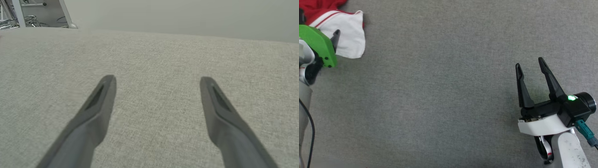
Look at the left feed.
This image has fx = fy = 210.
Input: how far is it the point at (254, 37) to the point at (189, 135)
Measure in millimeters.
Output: From the point at (254, 37) to the point at (189, 135) it is 411 millimeters.
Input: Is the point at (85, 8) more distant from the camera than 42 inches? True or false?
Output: false
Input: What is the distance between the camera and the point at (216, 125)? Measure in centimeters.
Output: Measured from the camera, the point at (216, 125) is 8.5 centimeters away.
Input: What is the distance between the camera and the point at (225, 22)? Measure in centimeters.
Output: The camera sees the point at (225, 22) at a depth of 49.7 centimeters.
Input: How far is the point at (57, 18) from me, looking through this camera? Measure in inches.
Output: The point at (57, 18) sits 68.0 inches from the camera.
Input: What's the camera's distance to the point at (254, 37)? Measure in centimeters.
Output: The camera is separated from the point at (254, 37) by 48.4 centimeters.
